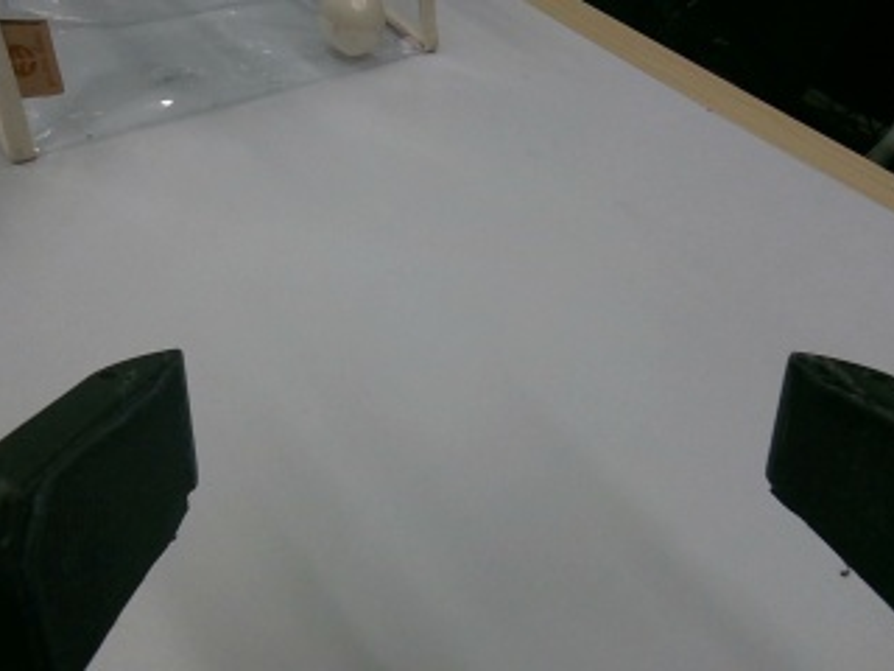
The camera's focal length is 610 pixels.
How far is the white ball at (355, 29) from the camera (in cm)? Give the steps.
Physical span ≈ 3.4 cm
Opposite edges: (322, 29), (381, 29)
Span in pixels = 381 − 322 = 59 px
Depth = focal length × physical span / span in pixels = 610 × 3.4 / 59 = 35.2 cm
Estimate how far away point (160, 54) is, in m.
0.345
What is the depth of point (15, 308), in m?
0.220
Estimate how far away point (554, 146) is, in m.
0.333
